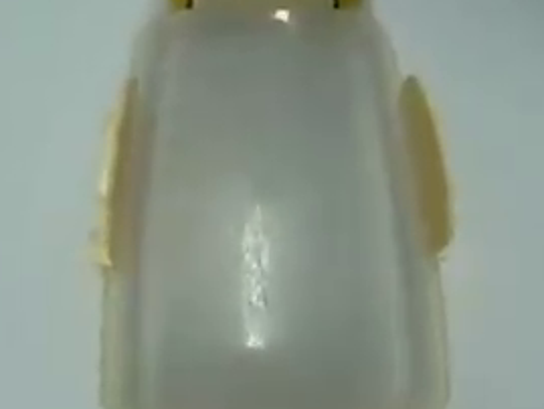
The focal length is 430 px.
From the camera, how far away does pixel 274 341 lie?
132mm

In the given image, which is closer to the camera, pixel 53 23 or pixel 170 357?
pixel 170 357

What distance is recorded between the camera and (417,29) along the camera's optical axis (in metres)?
0.19

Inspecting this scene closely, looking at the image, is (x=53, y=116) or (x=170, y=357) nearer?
(x=170, y=357)

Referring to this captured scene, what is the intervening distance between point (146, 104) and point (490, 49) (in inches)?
6.73

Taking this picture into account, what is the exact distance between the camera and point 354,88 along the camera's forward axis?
17.3 cm

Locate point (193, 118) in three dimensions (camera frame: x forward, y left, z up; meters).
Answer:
(0.165, 0.031, 0.034)

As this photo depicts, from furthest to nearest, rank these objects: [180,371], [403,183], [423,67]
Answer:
[423,67]
[403,183]
[180,371]

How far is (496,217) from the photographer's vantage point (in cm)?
15.3

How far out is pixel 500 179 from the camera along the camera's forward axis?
0.16 meters

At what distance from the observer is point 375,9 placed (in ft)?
0.65

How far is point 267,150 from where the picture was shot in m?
0.16

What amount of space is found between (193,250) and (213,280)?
1.3cm

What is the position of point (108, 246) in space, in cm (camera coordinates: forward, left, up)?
(14.2, 5.8, -1.3)

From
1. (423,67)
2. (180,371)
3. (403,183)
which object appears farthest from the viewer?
(423,67)

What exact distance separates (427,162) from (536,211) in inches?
2.18

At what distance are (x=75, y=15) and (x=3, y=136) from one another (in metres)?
0.08

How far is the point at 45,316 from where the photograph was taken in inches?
5.21

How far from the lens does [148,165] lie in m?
0.16

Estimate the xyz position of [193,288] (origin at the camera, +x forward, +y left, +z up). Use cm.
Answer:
(13.8, 2.6, -2.8)

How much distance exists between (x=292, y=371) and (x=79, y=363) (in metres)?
0.07

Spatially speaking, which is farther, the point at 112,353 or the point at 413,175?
the point at 413,175

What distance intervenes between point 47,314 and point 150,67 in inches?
4.33
